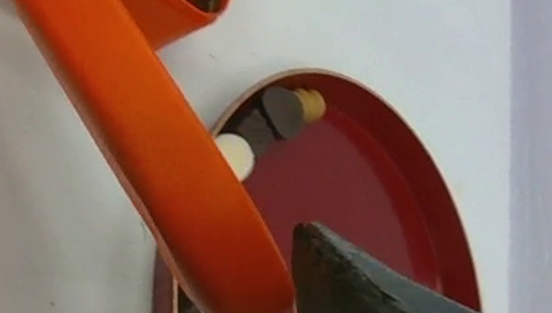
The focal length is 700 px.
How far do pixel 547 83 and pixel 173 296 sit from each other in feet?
1.748

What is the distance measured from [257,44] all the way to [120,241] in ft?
0.572

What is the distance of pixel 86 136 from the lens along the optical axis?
1.115 feet

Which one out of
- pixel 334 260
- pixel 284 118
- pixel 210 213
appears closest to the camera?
pixel 210 213

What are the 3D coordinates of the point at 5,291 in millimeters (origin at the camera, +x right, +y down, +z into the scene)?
(-118, 59, 290)

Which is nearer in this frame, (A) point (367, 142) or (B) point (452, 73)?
(A) point (367, 142)

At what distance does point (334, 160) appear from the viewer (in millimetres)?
488

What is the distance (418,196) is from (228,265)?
1.546ft

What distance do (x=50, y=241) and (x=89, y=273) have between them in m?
0.026

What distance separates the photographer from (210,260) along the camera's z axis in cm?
9.0

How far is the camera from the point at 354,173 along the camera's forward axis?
0.503 m

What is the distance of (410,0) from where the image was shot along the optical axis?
627 millimetres

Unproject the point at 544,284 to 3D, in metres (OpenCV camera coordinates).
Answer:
(0.228, 0.112, 0.660)

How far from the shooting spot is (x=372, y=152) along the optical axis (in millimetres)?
523

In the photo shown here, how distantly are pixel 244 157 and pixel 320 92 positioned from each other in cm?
9.8

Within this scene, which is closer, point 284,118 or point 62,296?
point 62,296

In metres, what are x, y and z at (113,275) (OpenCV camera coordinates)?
(-0.080, 0.059, 0.336)

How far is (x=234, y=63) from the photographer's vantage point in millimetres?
437

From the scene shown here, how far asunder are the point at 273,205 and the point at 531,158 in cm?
37.8

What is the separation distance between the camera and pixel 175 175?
0.296 feet

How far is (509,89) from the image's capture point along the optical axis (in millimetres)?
743

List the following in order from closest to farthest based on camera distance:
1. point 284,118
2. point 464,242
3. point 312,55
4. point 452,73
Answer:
1. point 284,118
2. point 312,55
3. point 464,242
4. point 452,73

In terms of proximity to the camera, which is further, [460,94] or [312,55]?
[460,94]
